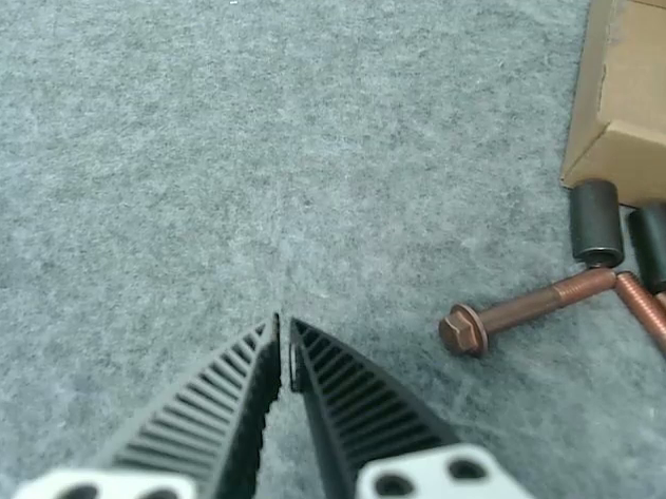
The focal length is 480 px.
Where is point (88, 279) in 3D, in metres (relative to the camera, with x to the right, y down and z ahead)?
(-0.095, 0.012, 0.186)

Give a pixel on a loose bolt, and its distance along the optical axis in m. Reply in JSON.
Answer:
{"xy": [520, 309], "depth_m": 0.167}

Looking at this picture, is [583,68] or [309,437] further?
[583,68]

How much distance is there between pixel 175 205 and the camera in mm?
201

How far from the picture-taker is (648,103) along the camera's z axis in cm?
22.4

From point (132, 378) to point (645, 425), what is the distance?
17.3cm

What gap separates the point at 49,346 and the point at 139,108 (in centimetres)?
11.6

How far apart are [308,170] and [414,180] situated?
0.150 ft

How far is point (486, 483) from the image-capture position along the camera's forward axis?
70 millimetres

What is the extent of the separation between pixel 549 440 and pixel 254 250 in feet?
0.405

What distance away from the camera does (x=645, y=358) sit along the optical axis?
164 mm

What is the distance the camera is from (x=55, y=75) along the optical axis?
0.239 m

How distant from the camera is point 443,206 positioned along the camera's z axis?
198mm

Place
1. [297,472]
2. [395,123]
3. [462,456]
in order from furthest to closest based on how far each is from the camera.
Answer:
[395,123] → [297,472] → [462,456]

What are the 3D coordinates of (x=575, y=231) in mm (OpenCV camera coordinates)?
(94, -7, 186)

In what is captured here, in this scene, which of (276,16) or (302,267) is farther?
(276,16)

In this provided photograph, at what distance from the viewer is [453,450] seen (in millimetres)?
76

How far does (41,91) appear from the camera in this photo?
0.234 meters
